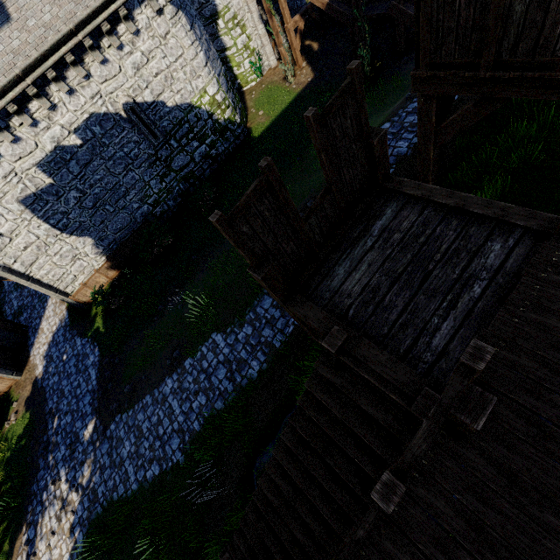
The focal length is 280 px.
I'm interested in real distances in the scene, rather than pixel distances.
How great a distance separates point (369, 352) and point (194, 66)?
17215 mm

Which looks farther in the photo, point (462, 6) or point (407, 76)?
point (407, 76)

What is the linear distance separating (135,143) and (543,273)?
16.8m

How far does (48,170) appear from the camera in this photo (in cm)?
1259

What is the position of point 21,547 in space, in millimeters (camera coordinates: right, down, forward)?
(-9696, 10024, 10500)

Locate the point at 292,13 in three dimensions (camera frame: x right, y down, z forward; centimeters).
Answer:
(93, -1954, 2053)

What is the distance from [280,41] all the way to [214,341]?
19.1 metres

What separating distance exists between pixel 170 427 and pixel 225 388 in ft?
8.73

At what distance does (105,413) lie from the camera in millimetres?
11953

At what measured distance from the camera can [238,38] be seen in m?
19.4

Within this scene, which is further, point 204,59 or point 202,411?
point 204,59

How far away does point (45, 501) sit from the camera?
36.2 feet

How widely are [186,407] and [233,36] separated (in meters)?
23.1

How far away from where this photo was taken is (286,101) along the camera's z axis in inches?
734

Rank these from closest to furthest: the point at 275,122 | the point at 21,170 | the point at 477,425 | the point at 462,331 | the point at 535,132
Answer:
the point at 477,425, the point at 462,331, the point at 535,132, the point at 21,170, the point at 275,122

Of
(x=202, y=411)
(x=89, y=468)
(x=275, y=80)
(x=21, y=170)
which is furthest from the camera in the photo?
(x=275, y=80)

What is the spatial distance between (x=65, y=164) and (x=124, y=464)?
13034 millimetres

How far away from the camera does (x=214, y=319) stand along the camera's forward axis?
10.5m

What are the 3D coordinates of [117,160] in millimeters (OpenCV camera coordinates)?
(-8251, -6072, 14234)

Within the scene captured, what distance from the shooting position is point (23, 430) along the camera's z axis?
13.4 meters

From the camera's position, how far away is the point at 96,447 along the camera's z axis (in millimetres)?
11305

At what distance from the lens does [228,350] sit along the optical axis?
31.7ft

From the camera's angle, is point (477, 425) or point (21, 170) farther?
point (21, 170)
